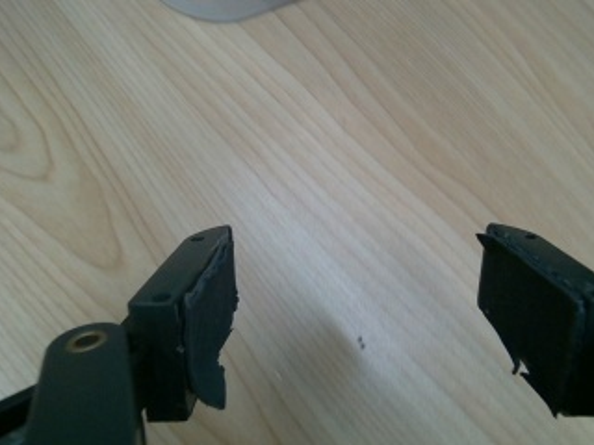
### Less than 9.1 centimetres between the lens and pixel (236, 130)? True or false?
False.

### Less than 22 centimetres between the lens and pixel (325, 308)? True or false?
True.

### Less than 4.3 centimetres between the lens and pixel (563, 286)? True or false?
False.

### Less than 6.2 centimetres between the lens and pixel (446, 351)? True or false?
False.

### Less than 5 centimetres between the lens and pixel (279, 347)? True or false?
False.

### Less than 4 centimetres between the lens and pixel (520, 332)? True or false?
False.

